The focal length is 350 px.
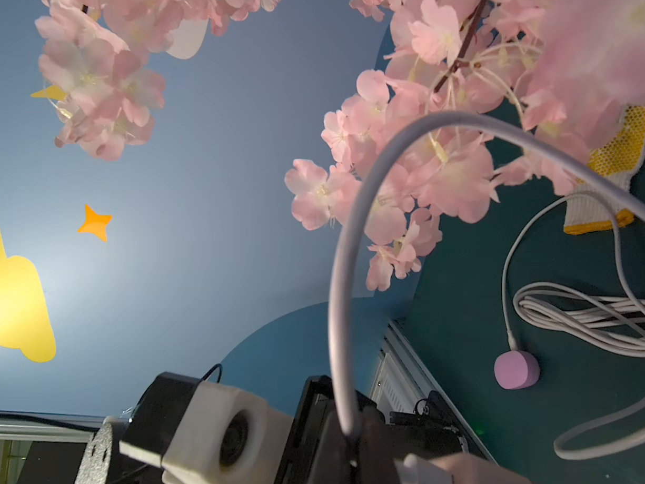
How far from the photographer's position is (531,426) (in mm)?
430

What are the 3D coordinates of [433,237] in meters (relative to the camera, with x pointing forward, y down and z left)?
(0.211, -0.003, -0.068)

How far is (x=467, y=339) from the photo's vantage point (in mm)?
564

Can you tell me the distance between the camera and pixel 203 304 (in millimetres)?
724

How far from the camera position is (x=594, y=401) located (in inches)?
14.26

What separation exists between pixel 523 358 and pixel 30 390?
863 mm

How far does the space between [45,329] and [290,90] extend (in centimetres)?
60.4

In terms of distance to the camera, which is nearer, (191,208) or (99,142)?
(99,142)

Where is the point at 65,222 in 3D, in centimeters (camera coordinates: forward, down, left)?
(63.8, -3.2, 43.8)

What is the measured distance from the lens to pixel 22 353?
69.5 cm

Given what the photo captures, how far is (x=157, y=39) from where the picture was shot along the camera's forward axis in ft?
0.785

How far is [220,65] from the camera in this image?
610 mm

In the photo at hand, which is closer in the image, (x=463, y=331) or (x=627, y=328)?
(x=627, y=328)

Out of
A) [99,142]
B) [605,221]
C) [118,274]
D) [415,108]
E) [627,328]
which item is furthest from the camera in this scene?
[118,274]

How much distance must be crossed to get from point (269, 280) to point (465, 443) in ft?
1.431

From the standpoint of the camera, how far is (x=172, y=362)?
75.1cm

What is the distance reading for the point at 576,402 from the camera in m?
0.381

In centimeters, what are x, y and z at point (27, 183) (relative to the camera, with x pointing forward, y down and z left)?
(61.3, -9.0, 48.1)

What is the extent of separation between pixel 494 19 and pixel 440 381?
571mm

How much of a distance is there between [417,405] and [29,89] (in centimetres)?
80.4

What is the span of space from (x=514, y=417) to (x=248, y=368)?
0.526 meters

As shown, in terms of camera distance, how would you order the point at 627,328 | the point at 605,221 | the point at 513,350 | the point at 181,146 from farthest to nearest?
the point at 181,146 > the point at 513,350 > the point at 605,221 > the point at 627,328

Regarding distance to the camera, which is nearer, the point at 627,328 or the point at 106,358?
the point at 627,328
